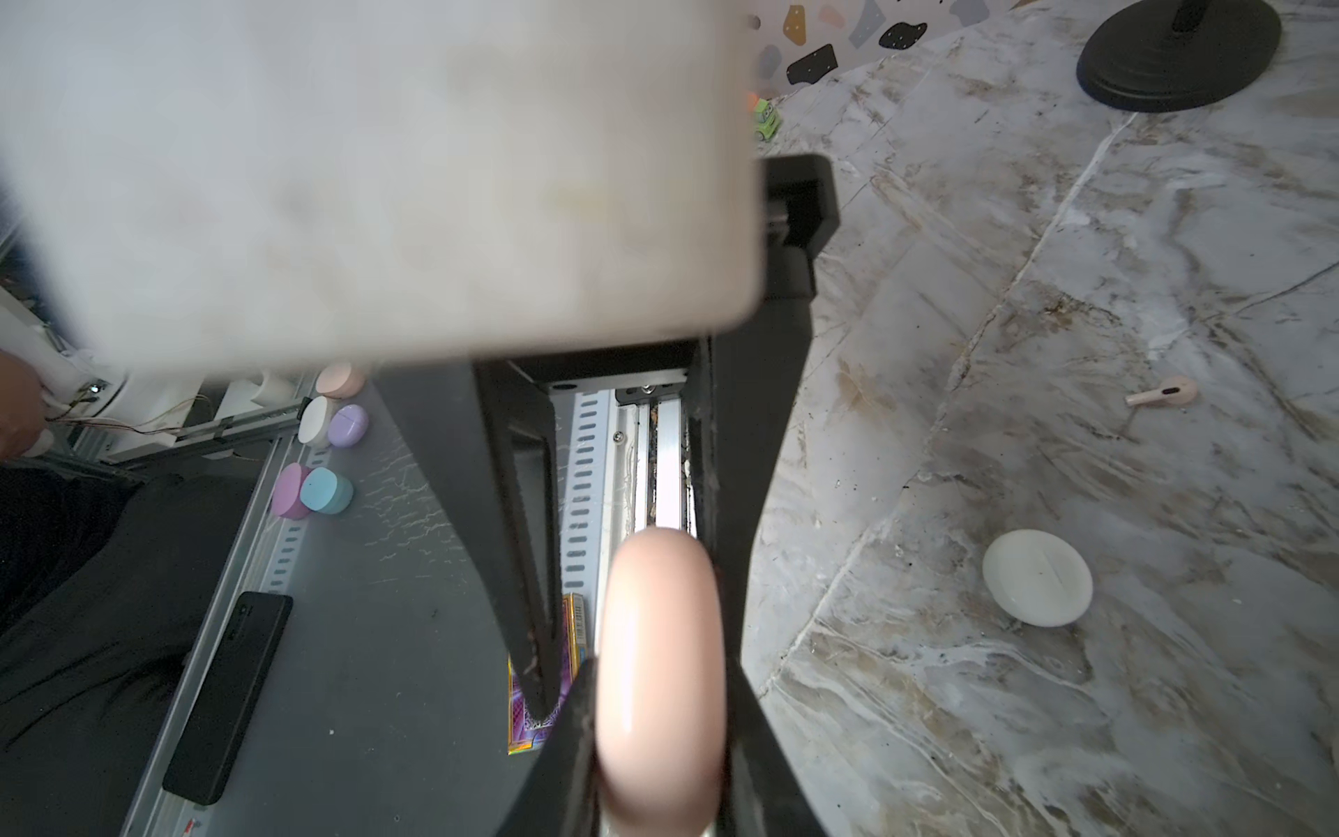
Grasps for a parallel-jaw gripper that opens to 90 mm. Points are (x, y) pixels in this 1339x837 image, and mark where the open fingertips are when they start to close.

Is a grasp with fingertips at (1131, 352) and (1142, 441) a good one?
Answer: Yes

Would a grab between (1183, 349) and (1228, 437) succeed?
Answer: No

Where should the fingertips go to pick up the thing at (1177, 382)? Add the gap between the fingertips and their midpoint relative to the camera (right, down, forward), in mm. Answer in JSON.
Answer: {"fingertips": [[1086, 407], [1230, 384]], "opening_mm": 71, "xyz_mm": [309, -10, 291]}

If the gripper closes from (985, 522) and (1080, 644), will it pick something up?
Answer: Yes

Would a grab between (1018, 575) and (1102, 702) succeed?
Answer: No

